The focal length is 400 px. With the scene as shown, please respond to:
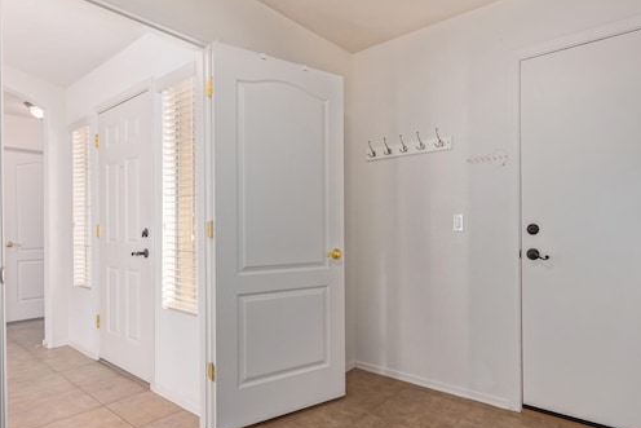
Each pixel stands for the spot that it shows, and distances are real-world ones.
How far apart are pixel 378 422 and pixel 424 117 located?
2040 millimetres

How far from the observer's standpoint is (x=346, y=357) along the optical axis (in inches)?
126

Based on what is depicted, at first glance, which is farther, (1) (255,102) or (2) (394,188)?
(2) (394,188)

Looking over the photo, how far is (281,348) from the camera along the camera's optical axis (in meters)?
2.42

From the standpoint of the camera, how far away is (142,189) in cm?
302

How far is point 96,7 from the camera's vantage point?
1.91m

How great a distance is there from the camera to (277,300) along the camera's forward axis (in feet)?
7.93

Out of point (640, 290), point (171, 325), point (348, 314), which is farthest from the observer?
point (348, 314)

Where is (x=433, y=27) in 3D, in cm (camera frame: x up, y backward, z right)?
(131, -279, 80)

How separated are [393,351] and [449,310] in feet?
1.95

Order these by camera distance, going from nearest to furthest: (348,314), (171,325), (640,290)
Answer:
(640,290) → (171,325) → (348,314)

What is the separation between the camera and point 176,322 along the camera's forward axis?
264 centimetres

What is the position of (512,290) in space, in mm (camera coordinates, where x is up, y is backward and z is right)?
(-472, -2377, 1189)

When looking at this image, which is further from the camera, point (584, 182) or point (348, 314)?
point (348, 314)

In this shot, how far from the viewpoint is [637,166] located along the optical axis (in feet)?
6.48

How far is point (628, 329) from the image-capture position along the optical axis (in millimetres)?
1990

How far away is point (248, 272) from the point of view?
7.61 feet

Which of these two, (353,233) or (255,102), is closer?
(255,102)

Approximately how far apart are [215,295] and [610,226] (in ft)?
7.14

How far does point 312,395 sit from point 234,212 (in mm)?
1249

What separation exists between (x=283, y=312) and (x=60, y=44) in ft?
8.83

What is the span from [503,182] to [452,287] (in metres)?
0.77

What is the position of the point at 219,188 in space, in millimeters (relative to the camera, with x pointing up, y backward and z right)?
(139, -2219, -547)
